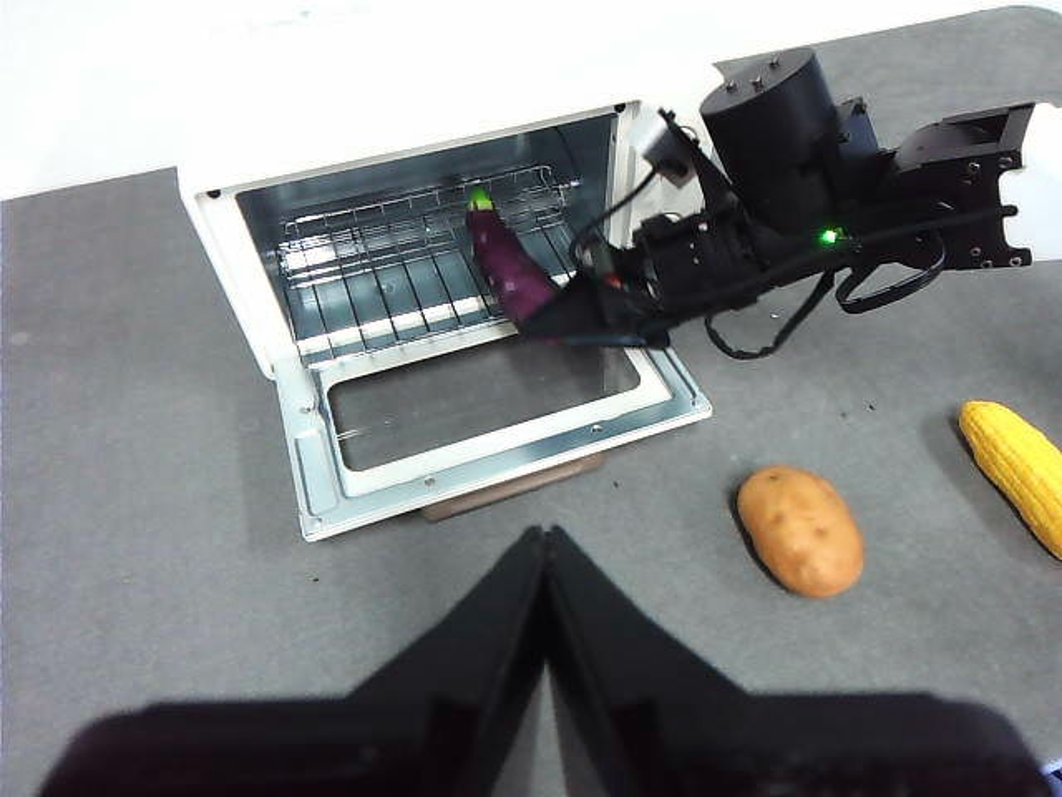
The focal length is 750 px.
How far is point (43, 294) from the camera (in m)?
0.688
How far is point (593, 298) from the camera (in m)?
0.494
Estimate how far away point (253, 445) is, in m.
0.579
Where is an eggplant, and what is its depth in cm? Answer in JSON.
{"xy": [518, 281], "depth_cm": 54.9}
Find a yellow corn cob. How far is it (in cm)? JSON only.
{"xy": [1016, 455], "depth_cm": 52.1}
